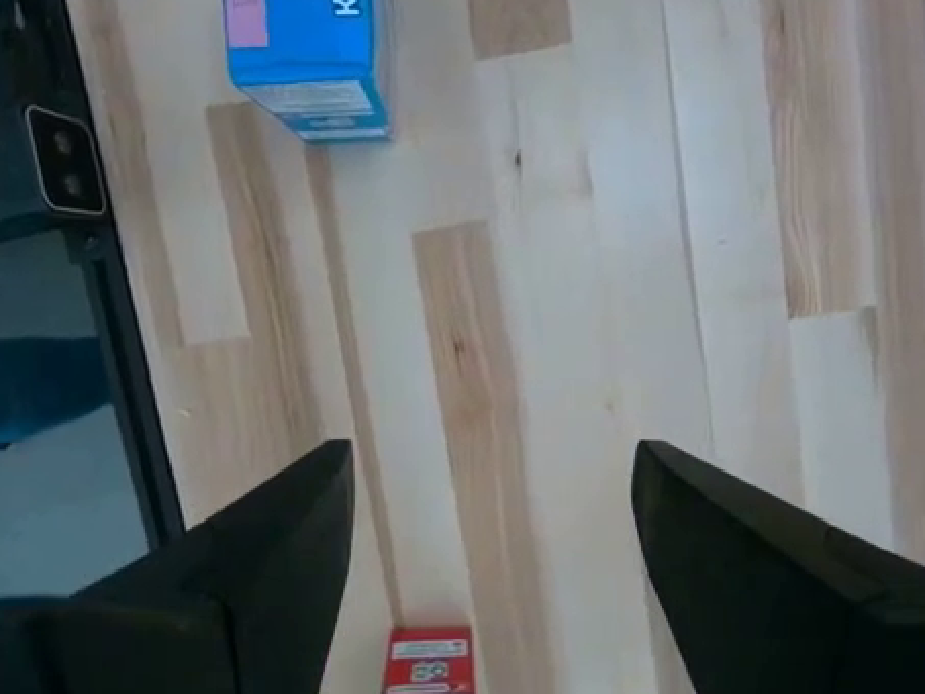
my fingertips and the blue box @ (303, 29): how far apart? 15.3 centimeters.
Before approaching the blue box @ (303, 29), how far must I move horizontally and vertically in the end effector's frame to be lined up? Left: 5.1 centimeters; up: 7.9 centimeters.
